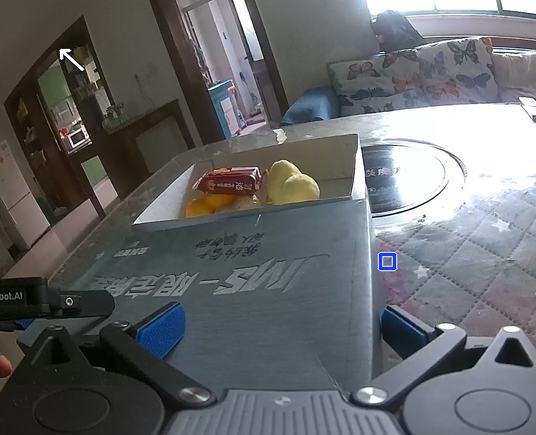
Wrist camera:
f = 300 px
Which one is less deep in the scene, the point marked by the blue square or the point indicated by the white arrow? The point marked by the blue square
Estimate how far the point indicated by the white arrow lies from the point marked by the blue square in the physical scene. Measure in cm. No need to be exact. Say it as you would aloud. Three hundred seventy-six centimetres
